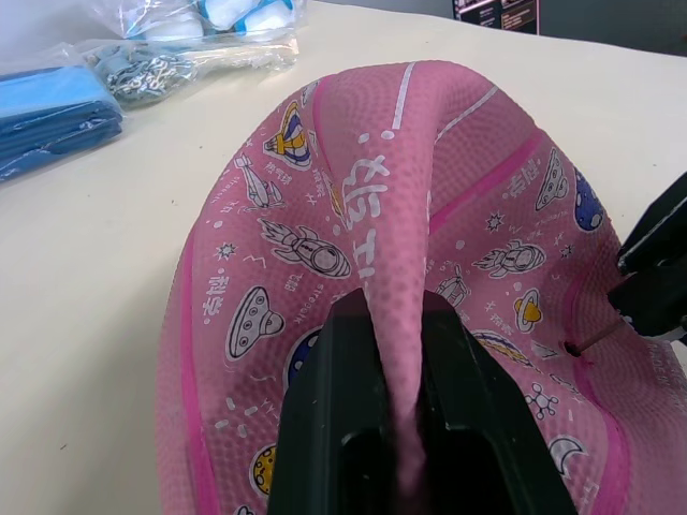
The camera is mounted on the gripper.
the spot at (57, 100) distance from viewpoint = 37 cm.
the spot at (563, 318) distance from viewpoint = 14 cm.
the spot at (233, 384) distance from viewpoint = 9 cm.
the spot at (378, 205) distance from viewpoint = 7 cm.
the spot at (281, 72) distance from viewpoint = 46 cm.
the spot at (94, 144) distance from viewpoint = 38 cm.
